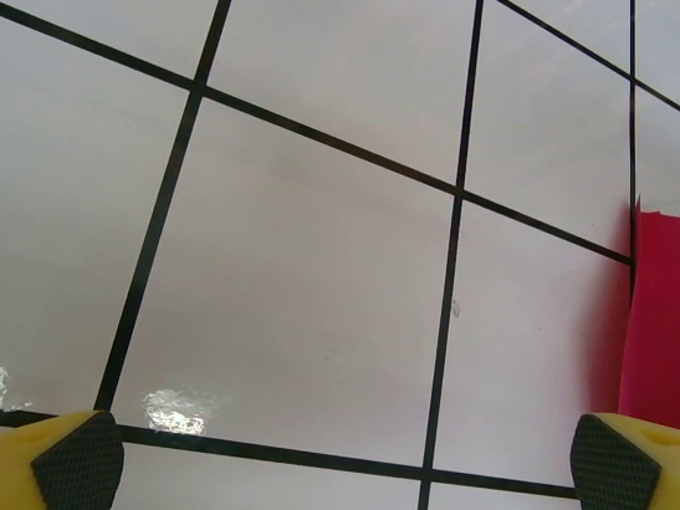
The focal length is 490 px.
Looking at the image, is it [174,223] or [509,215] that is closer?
[174,223]

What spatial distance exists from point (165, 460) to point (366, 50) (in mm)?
150

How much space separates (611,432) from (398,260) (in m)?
0.094

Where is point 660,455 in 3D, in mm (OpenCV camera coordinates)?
(48, 30, 73)

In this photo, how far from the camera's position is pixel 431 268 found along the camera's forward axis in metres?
0.174

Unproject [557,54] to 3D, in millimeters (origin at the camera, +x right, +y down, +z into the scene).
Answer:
(102, -94, 229)

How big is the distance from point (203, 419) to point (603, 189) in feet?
0.646

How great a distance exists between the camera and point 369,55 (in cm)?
18.1

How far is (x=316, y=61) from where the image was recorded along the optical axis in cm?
17.0

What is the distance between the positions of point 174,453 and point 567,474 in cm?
14.3

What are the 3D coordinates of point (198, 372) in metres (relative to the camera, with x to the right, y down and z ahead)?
(-0.039, 0.032, 0.133)

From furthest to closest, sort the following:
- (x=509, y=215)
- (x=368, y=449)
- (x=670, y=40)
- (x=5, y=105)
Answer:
(x=670, y=40) → (x=509, y=215) → (x=368, y=449) → (x=5, y=105)

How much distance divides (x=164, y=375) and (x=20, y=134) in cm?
7.3

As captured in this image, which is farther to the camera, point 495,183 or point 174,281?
point 495,183

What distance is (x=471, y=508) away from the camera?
162mm

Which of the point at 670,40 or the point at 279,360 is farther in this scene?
the point at 670,40

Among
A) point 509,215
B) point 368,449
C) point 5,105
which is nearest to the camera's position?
point 5,105

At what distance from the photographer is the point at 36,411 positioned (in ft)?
0.380

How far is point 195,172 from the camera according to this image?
5.67 inches

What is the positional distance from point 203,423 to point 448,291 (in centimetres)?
9.2

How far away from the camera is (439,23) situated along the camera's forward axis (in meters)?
0.199

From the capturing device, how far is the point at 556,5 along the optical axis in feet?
0.773

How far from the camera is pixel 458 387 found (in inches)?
6.64
